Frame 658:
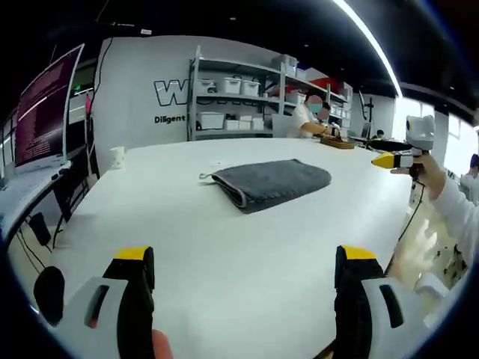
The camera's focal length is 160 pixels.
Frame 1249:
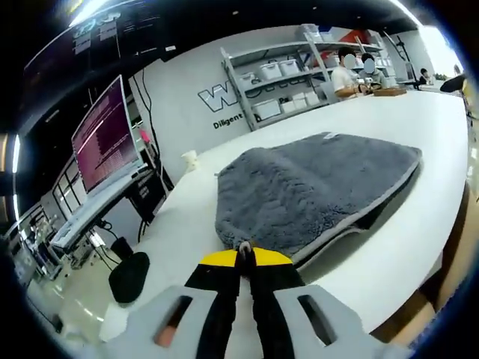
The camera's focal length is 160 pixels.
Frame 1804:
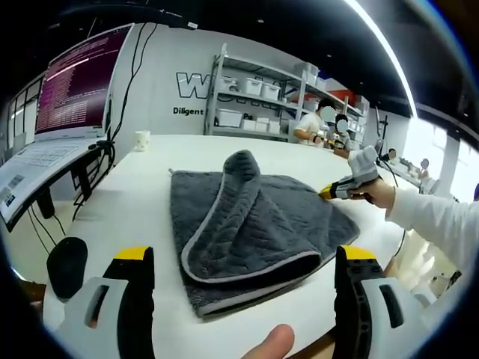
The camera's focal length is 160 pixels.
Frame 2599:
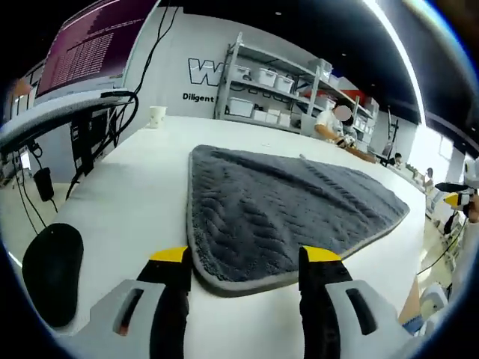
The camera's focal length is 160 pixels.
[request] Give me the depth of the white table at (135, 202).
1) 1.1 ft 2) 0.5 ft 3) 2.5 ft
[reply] 2
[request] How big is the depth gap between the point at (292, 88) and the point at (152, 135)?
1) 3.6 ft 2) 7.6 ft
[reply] 2
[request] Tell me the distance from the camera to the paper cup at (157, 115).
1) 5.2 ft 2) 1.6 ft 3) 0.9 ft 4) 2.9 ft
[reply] 2
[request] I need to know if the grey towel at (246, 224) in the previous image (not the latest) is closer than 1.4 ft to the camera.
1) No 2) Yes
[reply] 2
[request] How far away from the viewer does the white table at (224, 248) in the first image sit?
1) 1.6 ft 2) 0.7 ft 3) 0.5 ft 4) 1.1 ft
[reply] 2
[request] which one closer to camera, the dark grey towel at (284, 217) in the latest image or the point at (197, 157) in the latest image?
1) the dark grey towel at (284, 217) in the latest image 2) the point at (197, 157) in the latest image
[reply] 1
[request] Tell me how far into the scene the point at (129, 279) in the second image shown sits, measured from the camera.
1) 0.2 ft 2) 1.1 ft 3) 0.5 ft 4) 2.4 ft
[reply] 3
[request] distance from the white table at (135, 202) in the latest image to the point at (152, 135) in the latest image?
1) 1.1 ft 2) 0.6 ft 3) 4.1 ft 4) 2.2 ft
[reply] 1
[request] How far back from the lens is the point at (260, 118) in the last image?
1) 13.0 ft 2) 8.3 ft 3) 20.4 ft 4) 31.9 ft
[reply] 2
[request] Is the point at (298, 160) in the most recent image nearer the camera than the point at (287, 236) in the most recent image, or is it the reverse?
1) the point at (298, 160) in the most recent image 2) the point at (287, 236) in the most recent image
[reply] 2
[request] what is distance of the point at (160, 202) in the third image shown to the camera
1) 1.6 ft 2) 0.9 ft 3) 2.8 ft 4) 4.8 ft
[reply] 2
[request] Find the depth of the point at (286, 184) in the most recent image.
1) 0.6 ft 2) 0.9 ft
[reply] 2
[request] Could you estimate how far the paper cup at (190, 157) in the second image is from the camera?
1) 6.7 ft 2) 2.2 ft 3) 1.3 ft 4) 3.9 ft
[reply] 2
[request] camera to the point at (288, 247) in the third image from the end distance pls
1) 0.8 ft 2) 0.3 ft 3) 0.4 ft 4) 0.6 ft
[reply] 3
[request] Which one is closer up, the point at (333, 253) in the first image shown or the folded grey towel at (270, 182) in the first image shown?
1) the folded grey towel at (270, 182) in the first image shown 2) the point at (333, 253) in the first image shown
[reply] 2
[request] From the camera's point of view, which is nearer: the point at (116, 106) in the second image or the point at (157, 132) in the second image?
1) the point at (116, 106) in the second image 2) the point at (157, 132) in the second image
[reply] 1
